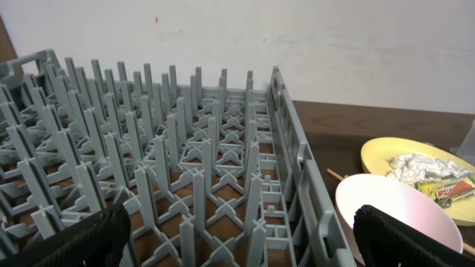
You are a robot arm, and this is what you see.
<question>To spot the white bowl located at 369,189 near the beginning of an edge-to-edge sweep of the photo, should the sweep begin at the right or left edge?</question>
<answer>Right</answer>
<question>Which way should the gripper drift, right or left, to steer clear of the white bowl located at 369,189?</question>
<answer>Left</answer>
<question>If one arm comes in from the left edge of the photo and another from the right, which arm is farther from the plate located at 381,148, left or right?</question>
<answer>Left</answer>
